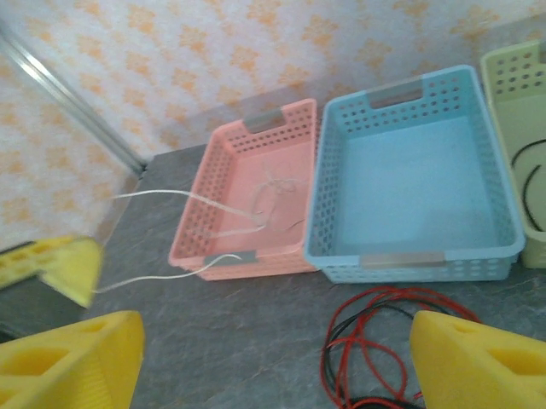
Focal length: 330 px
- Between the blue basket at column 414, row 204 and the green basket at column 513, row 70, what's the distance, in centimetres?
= 22.6
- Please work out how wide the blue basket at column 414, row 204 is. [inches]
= 8.4
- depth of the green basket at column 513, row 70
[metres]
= 0.447
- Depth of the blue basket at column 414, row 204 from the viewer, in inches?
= 17.6
